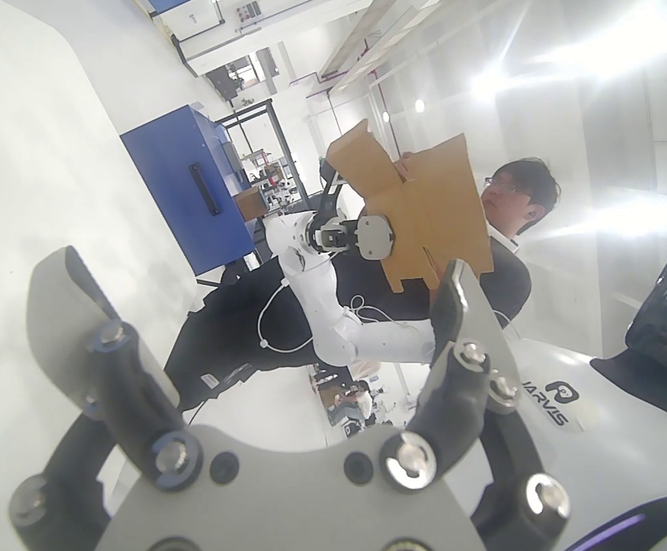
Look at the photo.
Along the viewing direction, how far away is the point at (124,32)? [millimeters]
2849 millimeters.

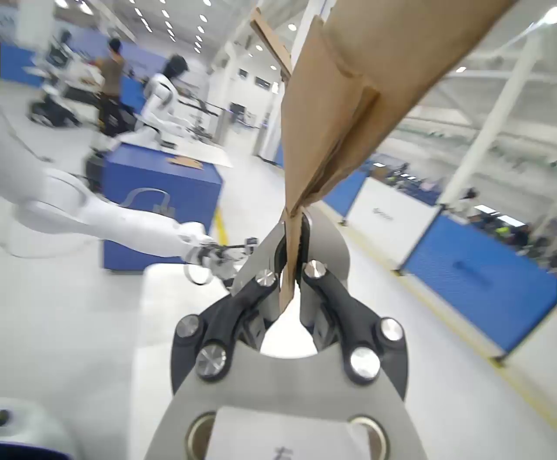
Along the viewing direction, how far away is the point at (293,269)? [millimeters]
104 millimeters.

